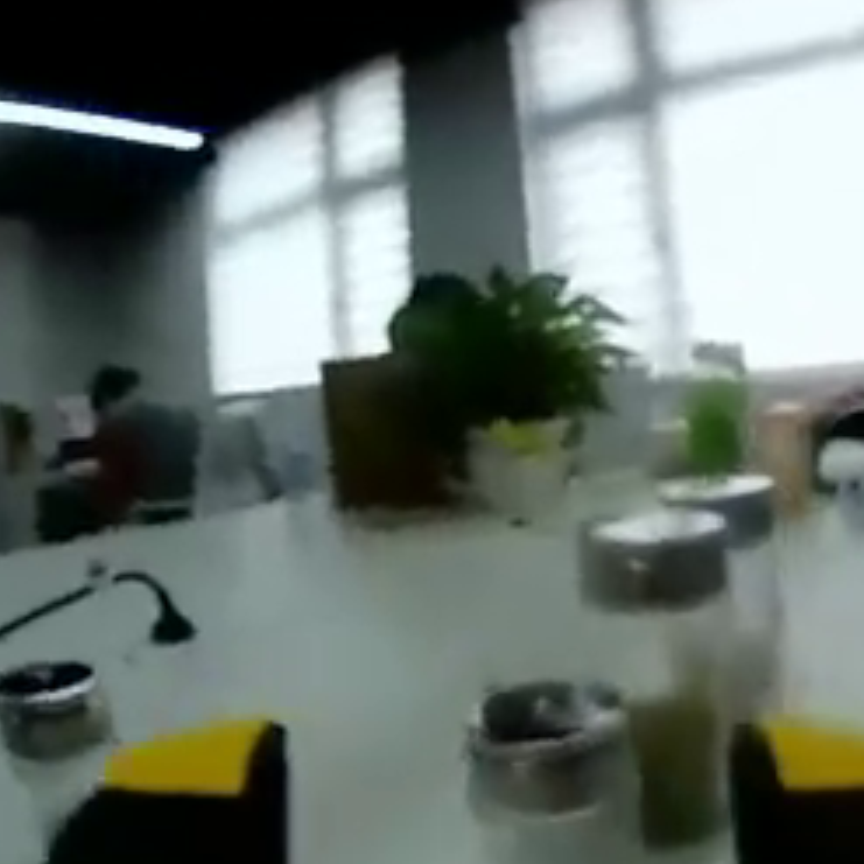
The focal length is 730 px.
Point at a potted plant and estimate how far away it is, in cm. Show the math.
Location: (508, 358)
Endpoints: (393, 325), (580, 418)
Apparent size = sqrt((580 - 393)^2 + (418 - 325)^2) = 209 px
True size: about 32.4 cm
Depth = focal length * true size / apparent size = 730 * 32.4 / 209 = 113.2 cm
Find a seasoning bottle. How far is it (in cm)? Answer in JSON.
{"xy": [655, 568], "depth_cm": 23.7}
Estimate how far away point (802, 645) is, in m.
0.414
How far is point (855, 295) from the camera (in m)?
2.304
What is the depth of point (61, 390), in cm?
449.2
